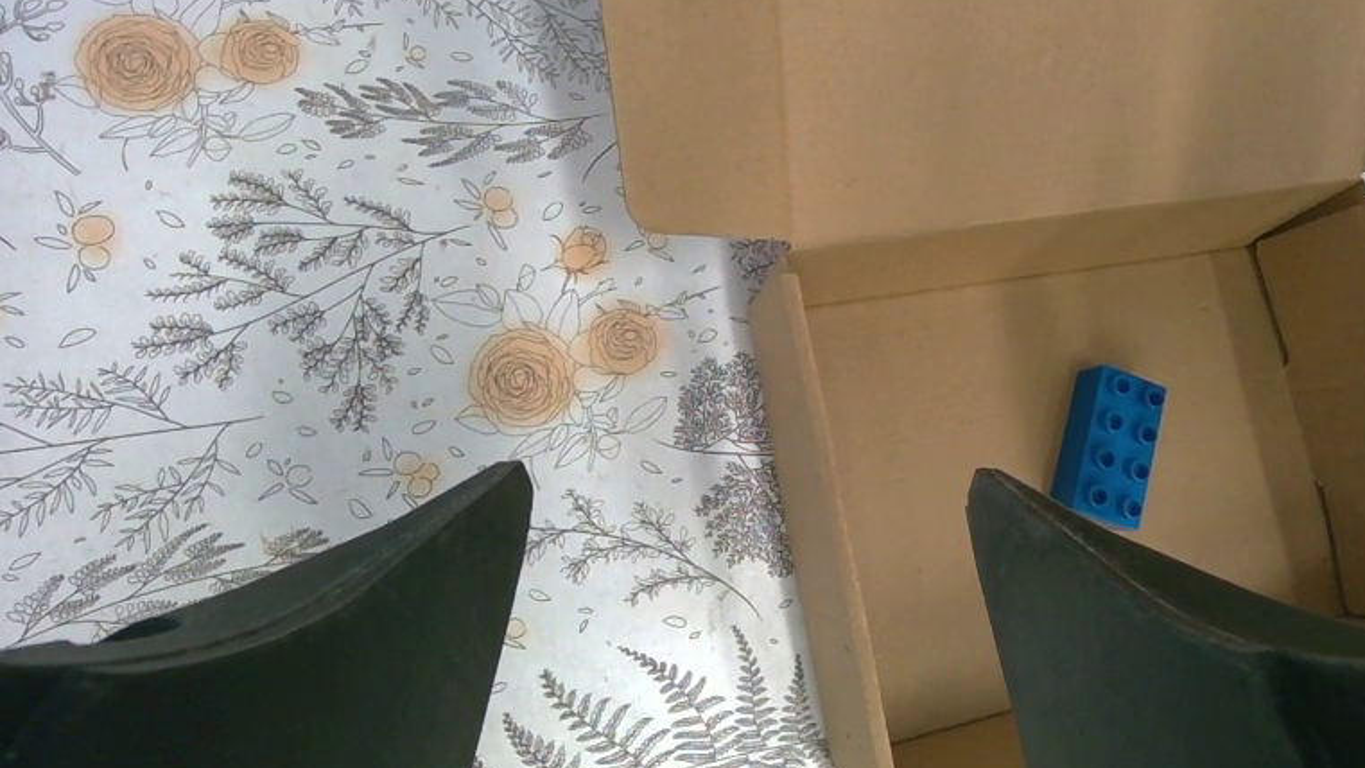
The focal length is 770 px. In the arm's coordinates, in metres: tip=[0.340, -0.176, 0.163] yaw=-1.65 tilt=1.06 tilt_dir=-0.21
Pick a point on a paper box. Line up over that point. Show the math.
Paper box: pixel (1048, 139)
Where the gripper would land: (673, 499)
Gap right in the image ≈ 0.123 m
Gap up in the image ≈ 0.125 m
Image right, in the arm's axes = (cos(yaw), sin(yaw)) = (cos(-1.65), sin(-1.65)) = (-0.079, -0.997)
Image up, in the arm's axes = (-sin(yaw), cos(yaw)) = (0.997, -0.079)
Move = gap right × image right + gap up × image up = 0.123 × (-0.079, -0.997) + 0.125 × (0.997, -0.079) = (0.115, -0.133) m
Target = tip + move = (0.340, -0.176) + (0.115, -0.133) = (0.455, -0.309) m
Length of the move = √(0.115² + (-0.133)²) = 0.176 m
Lined up already (within 0.02 m)? 0.176 ≥ 0.02, so no
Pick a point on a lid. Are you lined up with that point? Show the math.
Lid: pixel (890, 90)
Where the gripper would land: (673, 499)
Gap right in the image ≈ 0.060 m
Gap up in the image ≈ 0.131 m
Image right, in the arm's axes = (cos(yaw), sin(yaw)) = (cos(-1.65), sin(-1.65)) = (-0.079, -0.997)
Image up, in the arm's axes = (-sin(yaw), cos(yaw)) = (0.997, -0.079)
Move = gap right × image right + gap up × image up = 0.060 × (-0.079, -0.997) + 0.131 × (0.997, -0.079) = (0.126, -0.070) m
Target = tip + move = (0.340, -0.176) + (0.126, -0.070) = (0.466, -0.246) m
Length of the move = √(0.126² + (-0.070)²) = 0.144 m
Lined up (within 0.02 m)? 0.144 ≥ 0.02, so no
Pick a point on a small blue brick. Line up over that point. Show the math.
Small blue brick: pixel (1105, 456)
Where the gripper would land: (673, 499)
Gap right in the image ≈ 0.176 m
Gap up in the image ≈ 0.017 m
Image right, in the arm's axes = (cos(yaw), sin(yaw)) = (cos(-1.65), sin(-1.65)) = (-0.079, -0.997)
Image up, in the arm's axes = (-sin(yaw), cos(yaw)) = (0.997, -0.079)
Move = gap right × image right + gap up × image up = 0.176 × (-0.079, -0.997) + 0.017 × (0.997, -0.079) = (0.003, -0.177) m
Target = tip + move = (0.340, -0.176) + (0.003, -0.177) = (0.343, -0.353) m
Length of the move = √(0.003² + (-0.177)²) = 0.177 m
Lined up already (within 0.02 m)? 0.177 ≥ 0.02, so no
